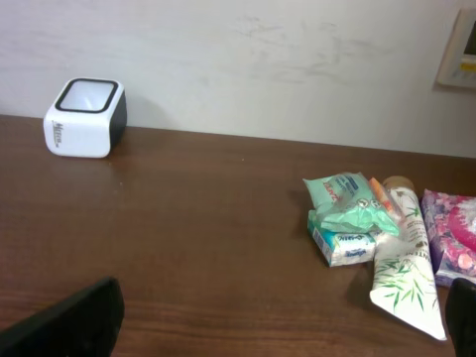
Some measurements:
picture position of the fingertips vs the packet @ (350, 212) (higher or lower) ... lower
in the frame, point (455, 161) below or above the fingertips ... above
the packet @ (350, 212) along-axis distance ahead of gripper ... 220 millimeters
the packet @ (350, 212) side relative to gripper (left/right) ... right
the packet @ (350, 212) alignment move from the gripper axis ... 72 millimeters right / 102 millimeters down
